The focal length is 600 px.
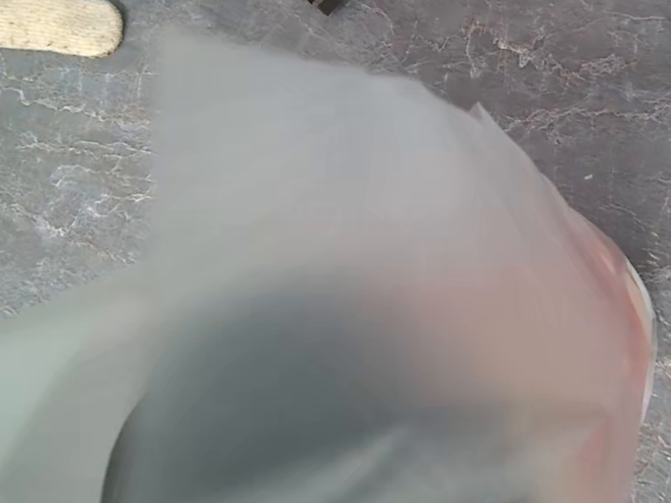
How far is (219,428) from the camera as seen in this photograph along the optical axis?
14.9cm

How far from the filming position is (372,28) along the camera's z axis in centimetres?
30.8

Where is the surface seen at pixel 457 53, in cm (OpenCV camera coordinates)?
(6.1, -9.3, 28.8)

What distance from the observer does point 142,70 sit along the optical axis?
36.5 centimetres

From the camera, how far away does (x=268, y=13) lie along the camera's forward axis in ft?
1.100

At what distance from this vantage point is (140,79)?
0.365 meters

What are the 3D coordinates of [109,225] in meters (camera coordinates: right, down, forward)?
(-0.115, -0.017, 0.365)

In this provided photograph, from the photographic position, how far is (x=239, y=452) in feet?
0.327

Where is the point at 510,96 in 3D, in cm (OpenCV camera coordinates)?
(8.4, -7.0, 27.5)

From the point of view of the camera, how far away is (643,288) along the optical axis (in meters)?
0.246

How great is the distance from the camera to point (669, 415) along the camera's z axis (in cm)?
24.1

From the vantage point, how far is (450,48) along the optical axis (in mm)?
290

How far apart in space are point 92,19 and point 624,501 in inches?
14.42
